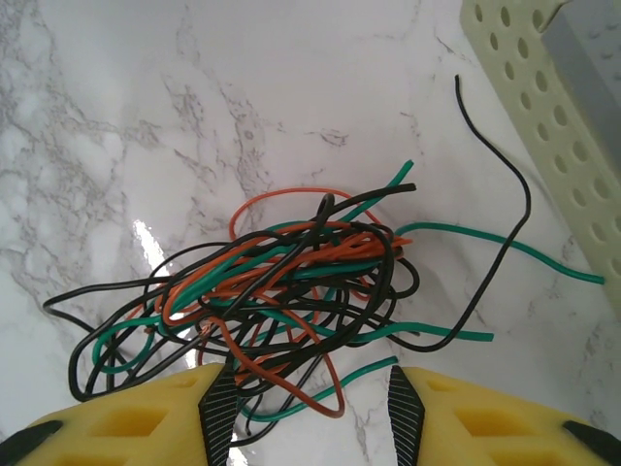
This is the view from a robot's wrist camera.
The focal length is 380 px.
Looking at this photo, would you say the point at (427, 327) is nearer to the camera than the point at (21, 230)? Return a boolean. True
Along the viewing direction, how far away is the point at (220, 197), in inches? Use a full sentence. The point at (220, 197) lies at roughly 7.7 inches from the camera.
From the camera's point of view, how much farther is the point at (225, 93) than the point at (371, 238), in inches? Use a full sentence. Taking the point at (371, 238) as the reference, the point at (225, 93) is farther away by 2.2 inches.
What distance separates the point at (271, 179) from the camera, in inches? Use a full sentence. The distance between the lens and the point at (271, 179) is 7.6 inches.
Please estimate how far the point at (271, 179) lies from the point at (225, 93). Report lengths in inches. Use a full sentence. Going straight from the point at (271, 179) to the point at (225, 93) covers 2.1 inches.
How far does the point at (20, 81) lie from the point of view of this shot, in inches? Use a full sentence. The distance between the lens and the point at (20, 81) is 8.8 inches.
